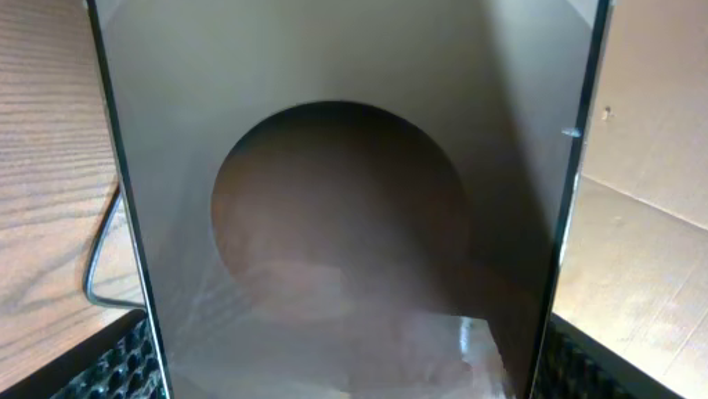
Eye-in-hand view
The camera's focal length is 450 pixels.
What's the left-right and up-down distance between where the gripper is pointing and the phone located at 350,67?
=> Centering the claw on the phone located at 350,67 means moving it 0.1 in right and 2.2 in up.
